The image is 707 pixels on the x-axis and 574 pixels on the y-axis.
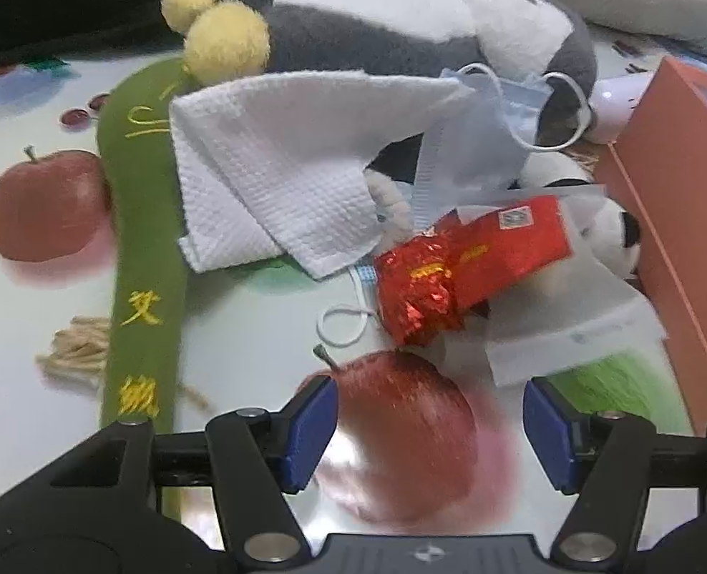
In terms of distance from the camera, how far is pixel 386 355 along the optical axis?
0.261 meters

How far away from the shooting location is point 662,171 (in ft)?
1.031

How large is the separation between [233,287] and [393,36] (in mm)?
158

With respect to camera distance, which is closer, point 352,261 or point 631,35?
point 352,261

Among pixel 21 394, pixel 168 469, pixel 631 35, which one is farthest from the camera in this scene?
pixel 631 35

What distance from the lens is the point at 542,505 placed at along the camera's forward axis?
222mm

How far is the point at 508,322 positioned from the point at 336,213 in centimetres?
10.3

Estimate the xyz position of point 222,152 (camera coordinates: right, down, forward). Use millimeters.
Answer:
(-63, -62, 242)

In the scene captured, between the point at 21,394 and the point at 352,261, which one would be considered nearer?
the point at 21,394

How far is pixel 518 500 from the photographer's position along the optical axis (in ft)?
0.731

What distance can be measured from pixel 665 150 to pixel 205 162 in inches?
11.49

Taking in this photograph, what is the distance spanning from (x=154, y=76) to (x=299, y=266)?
13.9 centimetres

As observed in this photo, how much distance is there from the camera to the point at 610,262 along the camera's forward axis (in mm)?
272

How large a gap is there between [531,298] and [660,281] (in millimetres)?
137

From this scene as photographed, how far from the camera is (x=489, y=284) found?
225 mm

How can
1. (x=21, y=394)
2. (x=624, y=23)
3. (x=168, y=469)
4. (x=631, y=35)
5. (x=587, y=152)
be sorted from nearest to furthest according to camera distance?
1. (x=168, y=469)
2. (x=21, y=394)
3. (x=587, y=152)
4. (x=624, y=23)
5. (x=631, y=35)

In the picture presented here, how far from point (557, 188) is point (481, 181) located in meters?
0.045

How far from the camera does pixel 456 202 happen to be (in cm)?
30.1

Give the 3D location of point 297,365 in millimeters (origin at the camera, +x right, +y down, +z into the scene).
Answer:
(-27, 37, 249)

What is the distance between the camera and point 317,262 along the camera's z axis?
280mm

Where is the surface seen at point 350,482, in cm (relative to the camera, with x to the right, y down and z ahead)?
(-0.3, 8.3, 21.8)

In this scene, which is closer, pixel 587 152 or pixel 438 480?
pixel 438 480

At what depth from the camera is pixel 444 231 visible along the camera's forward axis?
275 millimetres
